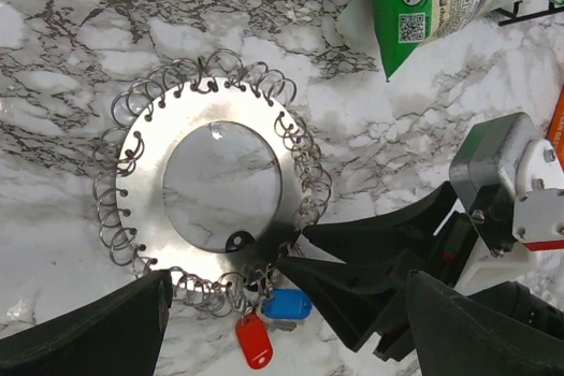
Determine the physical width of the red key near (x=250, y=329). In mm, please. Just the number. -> 21
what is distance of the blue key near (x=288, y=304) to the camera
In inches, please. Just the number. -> 12.6
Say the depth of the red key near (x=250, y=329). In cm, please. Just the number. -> 30.6
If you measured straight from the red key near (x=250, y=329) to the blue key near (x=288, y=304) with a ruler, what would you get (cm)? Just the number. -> 3.4
